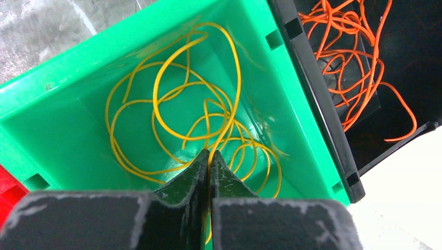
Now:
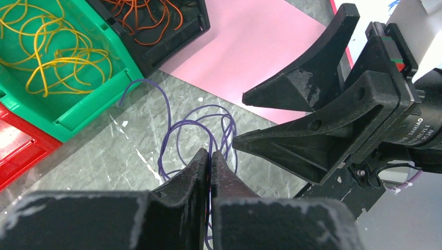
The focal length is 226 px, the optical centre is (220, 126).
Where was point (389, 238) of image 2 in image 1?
out of view
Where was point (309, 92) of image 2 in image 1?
out of view
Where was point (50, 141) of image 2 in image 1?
out of view
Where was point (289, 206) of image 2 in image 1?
on the gripper
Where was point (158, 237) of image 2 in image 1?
on the gripper
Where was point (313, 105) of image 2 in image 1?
out of view
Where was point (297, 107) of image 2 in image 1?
out of view
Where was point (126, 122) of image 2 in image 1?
hidden
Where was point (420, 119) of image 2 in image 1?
out of view
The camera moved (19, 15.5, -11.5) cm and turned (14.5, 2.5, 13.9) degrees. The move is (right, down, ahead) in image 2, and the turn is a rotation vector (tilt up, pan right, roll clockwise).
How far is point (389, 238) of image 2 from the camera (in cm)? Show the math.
In image 1: out of view, so can't triangulate
Estimated depth ≈ 43.7 cm
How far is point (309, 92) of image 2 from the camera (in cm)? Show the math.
In image 1: out of view, so can't triangulate
Estimated depth ≈ 21.1 cm
